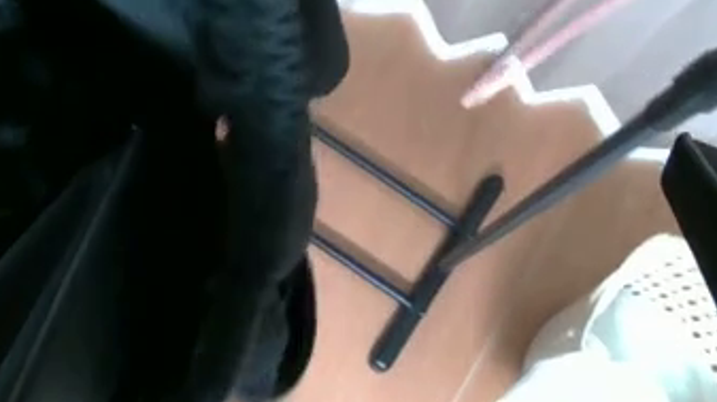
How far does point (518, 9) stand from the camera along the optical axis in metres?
1.152

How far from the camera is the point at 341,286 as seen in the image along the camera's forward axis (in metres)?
1.149

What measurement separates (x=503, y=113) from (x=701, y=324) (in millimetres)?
478

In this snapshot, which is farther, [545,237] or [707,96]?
[545,237]

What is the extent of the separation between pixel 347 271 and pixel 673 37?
0.629m

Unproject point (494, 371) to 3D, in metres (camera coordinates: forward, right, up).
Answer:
(1.146, 0.228, -0.284)

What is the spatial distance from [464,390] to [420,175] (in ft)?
1.206

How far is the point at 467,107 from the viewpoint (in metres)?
1.231

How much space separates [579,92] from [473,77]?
0.206 m

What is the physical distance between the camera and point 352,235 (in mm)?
1165

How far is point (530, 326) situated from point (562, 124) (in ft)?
1.217

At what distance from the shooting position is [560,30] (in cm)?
116.0

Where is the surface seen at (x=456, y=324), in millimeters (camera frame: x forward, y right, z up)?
(1155, 165, -207)

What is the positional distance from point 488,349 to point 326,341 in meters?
0.270

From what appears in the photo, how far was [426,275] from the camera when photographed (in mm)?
1155

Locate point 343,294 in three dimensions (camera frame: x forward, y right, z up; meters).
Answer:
(1.147, -0.023, -0.156)

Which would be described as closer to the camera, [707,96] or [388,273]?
[707,96]

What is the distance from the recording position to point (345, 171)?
1.184m

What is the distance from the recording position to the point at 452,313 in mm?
1157

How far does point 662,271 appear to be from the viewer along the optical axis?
3.682ft

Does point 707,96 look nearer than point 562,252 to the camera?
Yes
